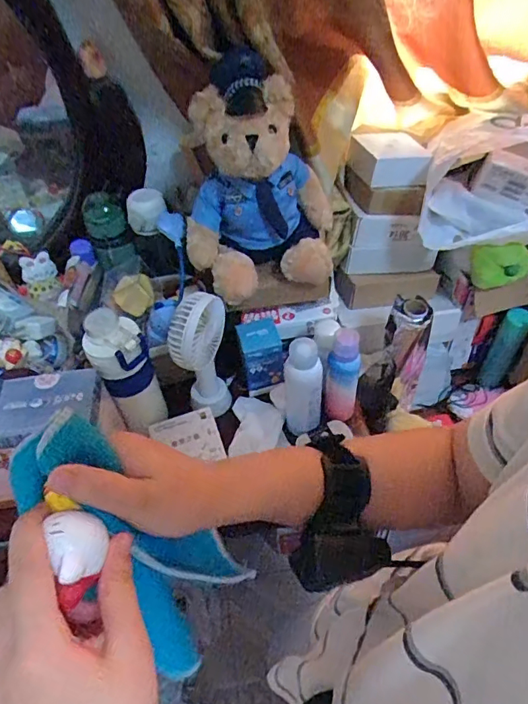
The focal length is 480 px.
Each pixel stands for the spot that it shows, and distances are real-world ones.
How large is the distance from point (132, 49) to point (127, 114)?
0.094 meters

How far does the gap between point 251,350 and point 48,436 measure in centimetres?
43.1

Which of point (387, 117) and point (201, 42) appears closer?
point (201, 42)

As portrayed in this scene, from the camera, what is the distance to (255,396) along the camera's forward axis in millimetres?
750

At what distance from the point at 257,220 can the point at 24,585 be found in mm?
504

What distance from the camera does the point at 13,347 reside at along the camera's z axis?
0.735 m

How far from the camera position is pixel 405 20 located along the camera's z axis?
0.625m

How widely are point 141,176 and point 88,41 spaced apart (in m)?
0.201

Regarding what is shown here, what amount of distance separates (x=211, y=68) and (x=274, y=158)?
0.119m

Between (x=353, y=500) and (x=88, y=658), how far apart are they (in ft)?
0.622

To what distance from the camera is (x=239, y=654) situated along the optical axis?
35.2cm

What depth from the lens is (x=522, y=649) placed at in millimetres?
185

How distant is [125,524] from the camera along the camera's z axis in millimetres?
270

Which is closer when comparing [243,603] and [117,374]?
[243,603]

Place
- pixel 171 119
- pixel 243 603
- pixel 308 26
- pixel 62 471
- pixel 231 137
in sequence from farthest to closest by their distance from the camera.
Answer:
pixel 171 119, pixel 308 26, pixel 231 137, pixel 243 603, pixel 62 471

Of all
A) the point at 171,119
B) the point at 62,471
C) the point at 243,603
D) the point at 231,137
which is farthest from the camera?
the point at 171,119

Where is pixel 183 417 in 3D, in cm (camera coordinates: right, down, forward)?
(-11.3, 9.1, 67.3)

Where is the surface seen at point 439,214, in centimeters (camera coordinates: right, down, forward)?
(26.9, -21.0, 73.8)

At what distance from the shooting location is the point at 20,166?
110.6 centimetres

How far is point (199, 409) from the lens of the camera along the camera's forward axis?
0.692 m

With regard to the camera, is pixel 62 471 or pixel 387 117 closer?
pixel 62 471

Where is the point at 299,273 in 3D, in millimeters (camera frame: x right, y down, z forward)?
(47, -104, 640)

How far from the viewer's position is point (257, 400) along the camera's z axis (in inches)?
28.97
